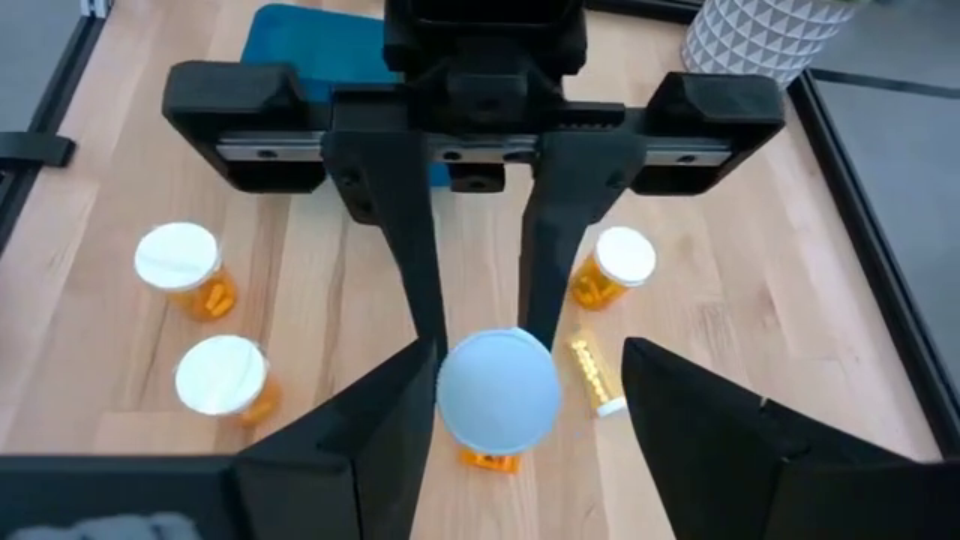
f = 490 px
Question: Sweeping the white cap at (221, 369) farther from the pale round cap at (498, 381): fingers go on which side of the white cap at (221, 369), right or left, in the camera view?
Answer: right

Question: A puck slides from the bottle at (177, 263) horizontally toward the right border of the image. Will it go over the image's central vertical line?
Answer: yes

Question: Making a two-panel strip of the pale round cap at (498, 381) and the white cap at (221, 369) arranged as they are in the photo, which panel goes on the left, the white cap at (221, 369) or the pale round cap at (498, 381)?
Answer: the white cap

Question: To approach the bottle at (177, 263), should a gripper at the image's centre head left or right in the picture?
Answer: left

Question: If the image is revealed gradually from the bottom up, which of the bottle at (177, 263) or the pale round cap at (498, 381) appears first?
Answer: the pale round cap

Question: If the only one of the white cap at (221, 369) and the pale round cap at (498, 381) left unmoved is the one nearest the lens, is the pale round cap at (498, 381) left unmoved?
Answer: yes

